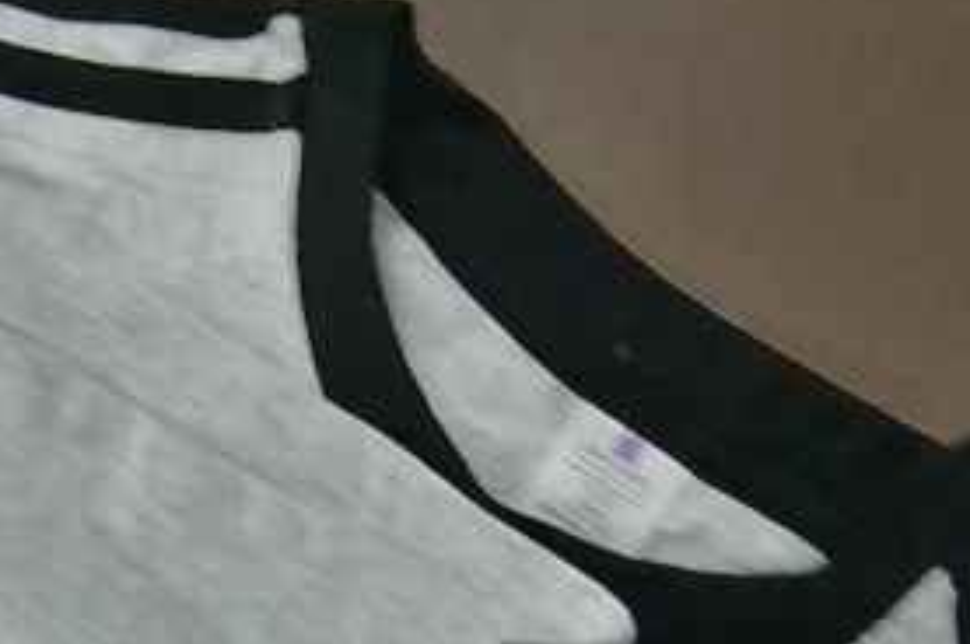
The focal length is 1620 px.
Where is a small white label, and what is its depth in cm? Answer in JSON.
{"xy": [600, 481], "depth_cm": 31.4}
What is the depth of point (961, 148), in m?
0.313
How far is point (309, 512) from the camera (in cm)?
32.6
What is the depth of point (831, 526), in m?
0.304
